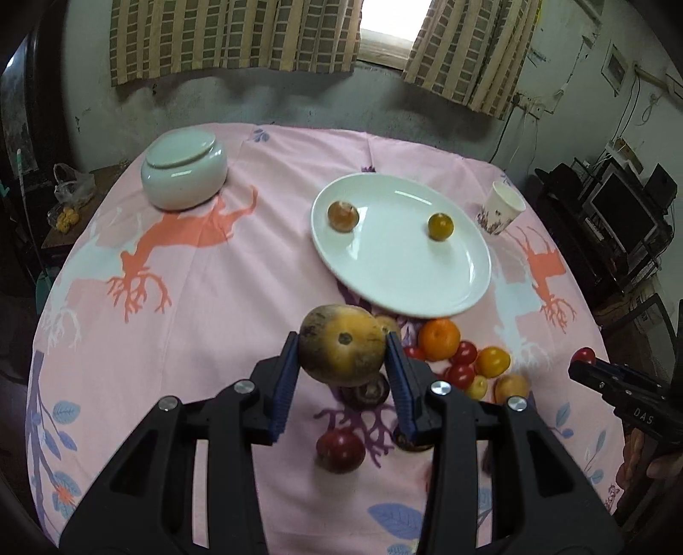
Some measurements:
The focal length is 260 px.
Determine whether pixel (486, 119) or pixel (322, 243) is closer to the camera.
Going with pixel (322, 243).
Determine whether pixel (365, 71) or pixel (446, 174) is closer to the camera.
Going with pixel (446, 174).
Determine whether pixel (354, 48) or pixel (441, 407) is closer to the camera.
Going with pixel (441, 407).
please estimate depth for pixel (520, 97)
A rough figure will do.
Depth: 77 cm.
Roughly how far is pixel (441, 407) from pixel (486, 119) in the actual scene? A rough figure will do.
Around 124 cm.
Estimate the true distance between pixel (365, 71) and pixel (322, 243). A rough figure will do.
It's about 82 cm.
